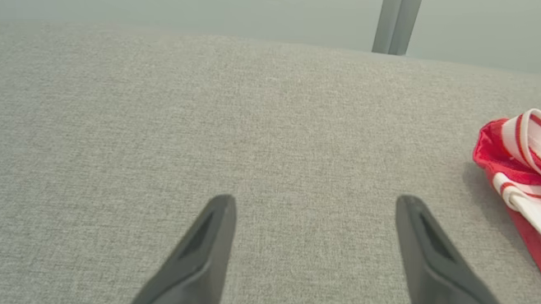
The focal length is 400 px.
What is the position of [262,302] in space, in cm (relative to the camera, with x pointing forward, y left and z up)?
(17.3, 0.3, -6.6)

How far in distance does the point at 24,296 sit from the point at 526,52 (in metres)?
0.837

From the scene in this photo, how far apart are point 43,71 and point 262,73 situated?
0.166 metres

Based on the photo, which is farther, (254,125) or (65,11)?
(65,11)

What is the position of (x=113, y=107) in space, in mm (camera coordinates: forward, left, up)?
(282, 104, 29)

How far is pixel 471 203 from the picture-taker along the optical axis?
22.7 centimetres

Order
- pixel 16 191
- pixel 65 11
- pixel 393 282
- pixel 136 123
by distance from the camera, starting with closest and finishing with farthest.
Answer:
pixel 393 282 < pixel 16 191 < pixel 136 123 < pixel 65 11

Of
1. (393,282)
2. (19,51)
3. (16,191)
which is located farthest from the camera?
(19,51)

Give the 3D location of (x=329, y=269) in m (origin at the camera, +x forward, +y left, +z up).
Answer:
(0.187, -0.028, -0.056)

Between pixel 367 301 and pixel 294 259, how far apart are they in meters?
0.039

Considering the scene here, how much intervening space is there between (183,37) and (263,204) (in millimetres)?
240

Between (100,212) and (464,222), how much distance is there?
19.4cm

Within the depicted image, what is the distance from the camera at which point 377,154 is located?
258 millimetres

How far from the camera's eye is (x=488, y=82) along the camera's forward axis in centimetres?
36.6

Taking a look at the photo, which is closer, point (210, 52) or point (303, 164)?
point (303, 164)

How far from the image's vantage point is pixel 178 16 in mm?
707

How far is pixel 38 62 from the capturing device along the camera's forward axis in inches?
13.00

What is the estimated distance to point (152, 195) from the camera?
0.217 metres

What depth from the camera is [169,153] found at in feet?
0.807

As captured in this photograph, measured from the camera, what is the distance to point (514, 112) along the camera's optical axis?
0.319 meters

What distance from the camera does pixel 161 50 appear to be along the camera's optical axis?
1.207 ft

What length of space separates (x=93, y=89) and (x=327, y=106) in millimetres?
168

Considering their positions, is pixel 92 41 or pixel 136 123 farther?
pixel 92 41
